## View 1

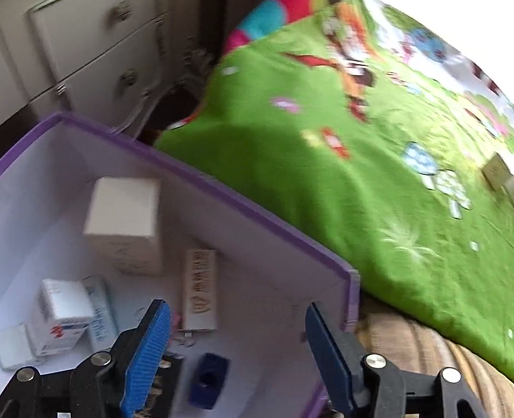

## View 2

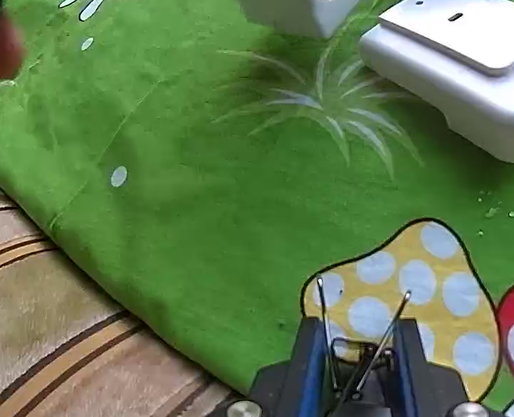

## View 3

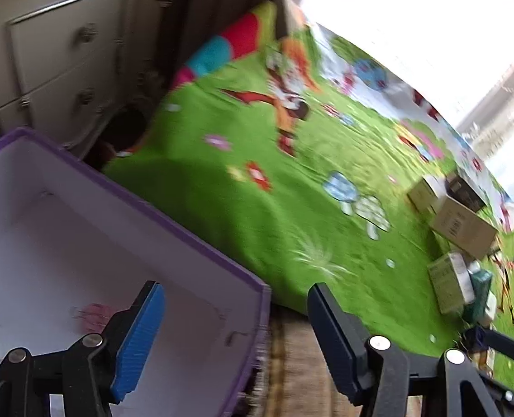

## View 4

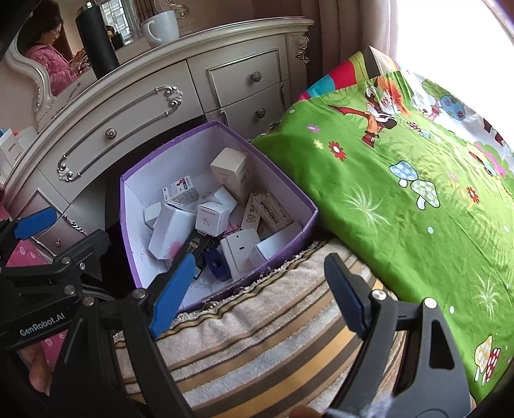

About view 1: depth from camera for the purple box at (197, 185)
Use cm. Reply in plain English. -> That's 19.2 cm.
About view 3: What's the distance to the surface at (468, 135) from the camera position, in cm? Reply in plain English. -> The surface at (468, 135) sits about 64.6 cm away.
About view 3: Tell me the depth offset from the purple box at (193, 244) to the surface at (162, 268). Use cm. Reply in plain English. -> It's 6.6 cm deeper.
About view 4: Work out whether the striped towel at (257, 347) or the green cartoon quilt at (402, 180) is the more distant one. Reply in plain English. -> the green cartoon quilt
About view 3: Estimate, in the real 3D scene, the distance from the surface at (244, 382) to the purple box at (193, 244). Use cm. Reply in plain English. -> 11.4 cm or so.
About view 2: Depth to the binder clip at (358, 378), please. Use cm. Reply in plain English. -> The camera is 11.5 cm from the binder clip at (358, 378).
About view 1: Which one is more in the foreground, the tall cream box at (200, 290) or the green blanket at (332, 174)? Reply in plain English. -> The closer one is the green blanket.
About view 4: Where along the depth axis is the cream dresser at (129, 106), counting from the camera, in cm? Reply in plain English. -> 32.6 cm, roughly.
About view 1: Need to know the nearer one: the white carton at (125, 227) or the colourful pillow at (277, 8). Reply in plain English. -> Looks like the white carton.
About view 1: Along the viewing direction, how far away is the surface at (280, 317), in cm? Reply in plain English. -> Roughly 25.6 cm.
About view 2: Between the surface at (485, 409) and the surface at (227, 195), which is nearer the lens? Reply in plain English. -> The closer one is the surface at (485, 409).
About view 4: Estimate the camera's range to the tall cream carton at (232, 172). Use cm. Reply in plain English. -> That's 31.0 cm.
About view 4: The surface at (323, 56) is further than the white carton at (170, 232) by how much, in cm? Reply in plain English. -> About 15.9 cm further away.
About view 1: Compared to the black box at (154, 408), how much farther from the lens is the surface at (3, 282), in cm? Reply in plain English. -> 3.6 cm more distance.
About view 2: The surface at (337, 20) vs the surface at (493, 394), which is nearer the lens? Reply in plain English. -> That would be the surface at (493, 394).
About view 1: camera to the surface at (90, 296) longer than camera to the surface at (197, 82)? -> no
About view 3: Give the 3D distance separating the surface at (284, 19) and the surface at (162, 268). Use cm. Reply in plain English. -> Somewhere around 40.2 cm.
